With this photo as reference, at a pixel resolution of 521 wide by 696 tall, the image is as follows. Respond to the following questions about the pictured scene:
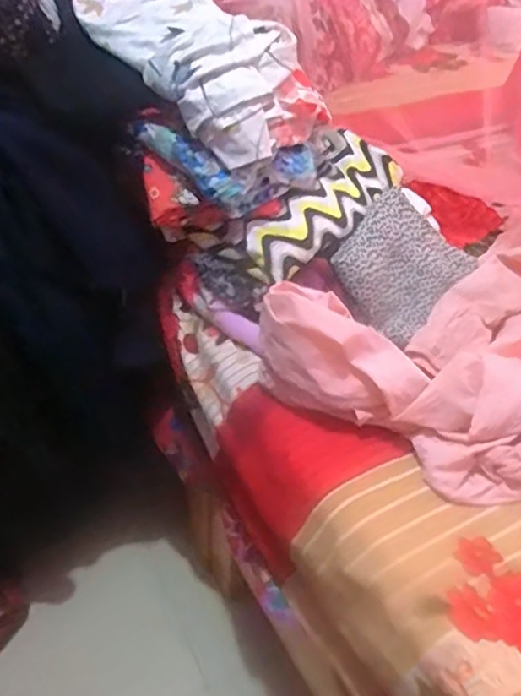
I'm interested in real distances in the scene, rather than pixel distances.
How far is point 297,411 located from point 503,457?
0.732ft

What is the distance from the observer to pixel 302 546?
0.684m

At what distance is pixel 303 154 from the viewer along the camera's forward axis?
2.688ft

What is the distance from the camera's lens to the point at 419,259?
859 mm

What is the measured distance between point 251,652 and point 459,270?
26.34 inches

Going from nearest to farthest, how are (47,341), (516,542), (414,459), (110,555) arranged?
(516,542)
(414,459)
(47,341)
(110,555)

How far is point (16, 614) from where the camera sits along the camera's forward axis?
101.1 centimetres

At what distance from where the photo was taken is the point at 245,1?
1.239m

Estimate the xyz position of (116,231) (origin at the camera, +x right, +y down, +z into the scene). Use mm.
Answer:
(-182, -151, 871)

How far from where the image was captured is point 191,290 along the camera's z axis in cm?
87.6

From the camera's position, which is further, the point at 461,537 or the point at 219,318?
the point at 219,318

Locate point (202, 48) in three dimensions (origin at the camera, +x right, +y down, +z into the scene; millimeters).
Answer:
(-64, -337, 740)

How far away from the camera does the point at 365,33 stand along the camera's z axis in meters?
1.451

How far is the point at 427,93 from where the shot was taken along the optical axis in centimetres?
159.2

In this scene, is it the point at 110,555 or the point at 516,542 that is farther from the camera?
the point at 110,555

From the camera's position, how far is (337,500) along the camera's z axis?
66.7cm

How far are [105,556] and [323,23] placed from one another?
1.091 meters

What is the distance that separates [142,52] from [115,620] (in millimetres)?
842

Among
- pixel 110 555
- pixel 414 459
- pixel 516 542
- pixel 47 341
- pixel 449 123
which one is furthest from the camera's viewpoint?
pixel 449 123

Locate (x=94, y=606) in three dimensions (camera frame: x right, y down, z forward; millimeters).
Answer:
(-258, 409, 1101)

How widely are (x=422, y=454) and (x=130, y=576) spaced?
0.626 metres

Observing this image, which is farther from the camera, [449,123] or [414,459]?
[449,123]

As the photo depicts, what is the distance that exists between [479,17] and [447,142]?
779mm
